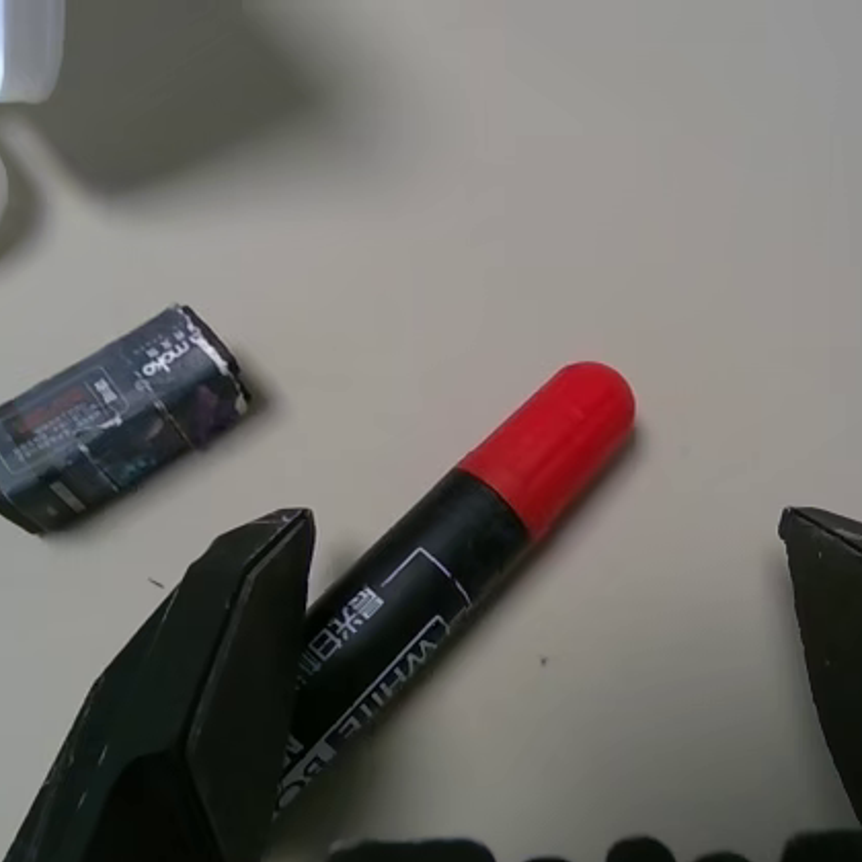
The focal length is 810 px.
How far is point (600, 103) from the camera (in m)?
0.173
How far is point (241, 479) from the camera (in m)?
0.137
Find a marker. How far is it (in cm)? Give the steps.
Position in the image: (386, 616)
Edge pixels: (390, 531), (469, 609)
Size in the image = √((469 - 390)² + (609 - 531)²) = 111 px
Actual size ≈ 1.7 cm
Depth = focal length · actual size / size in the image = 810 · 1.7 / 111 = 12.4 cm
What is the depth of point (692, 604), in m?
0.136
